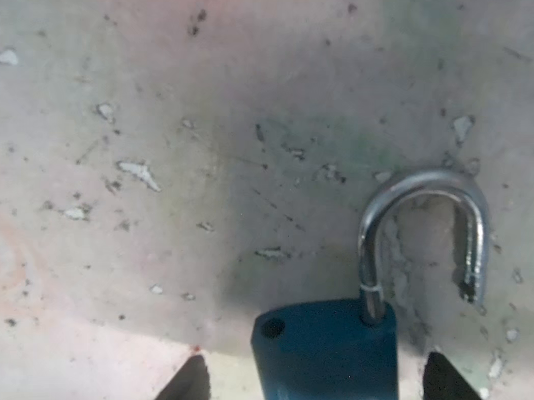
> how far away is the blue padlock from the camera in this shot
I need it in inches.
3.3
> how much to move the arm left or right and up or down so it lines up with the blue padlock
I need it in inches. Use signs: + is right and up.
[0.1, 0.6]
